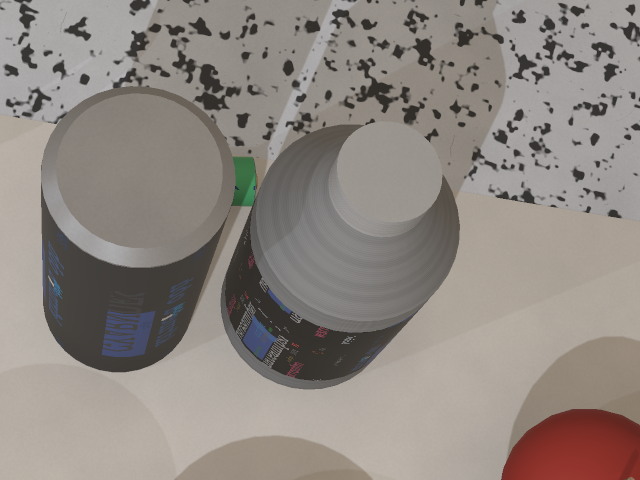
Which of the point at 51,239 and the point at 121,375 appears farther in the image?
the point at 121,375

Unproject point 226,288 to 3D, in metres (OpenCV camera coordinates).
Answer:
(-0.033, 0.017, 0.498)

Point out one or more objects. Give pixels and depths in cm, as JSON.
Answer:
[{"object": "can", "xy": [130, 223], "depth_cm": 37.9}]

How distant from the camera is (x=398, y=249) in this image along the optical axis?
409 millimetres

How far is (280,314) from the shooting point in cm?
44.3

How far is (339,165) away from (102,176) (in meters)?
0.07

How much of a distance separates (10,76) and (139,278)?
170 millimetres

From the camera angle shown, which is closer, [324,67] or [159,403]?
[159,403]

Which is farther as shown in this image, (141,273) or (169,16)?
(169,16)

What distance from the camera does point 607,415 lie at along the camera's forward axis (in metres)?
0.48

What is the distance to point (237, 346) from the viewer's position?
0.51m

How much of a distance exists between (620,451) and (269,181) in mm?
149

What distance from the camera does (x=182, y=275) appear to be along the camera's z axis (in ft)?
1.32

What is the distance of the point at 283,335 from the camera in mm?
458

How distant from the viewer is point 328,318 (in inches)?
16.73

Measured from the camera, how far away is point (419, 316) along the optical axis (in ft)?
1.74

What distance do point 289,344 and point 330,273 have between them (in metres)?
0.06

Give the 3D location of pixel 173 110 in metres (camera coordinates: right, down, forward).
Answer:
(-0.040, -0.036, 0.392)
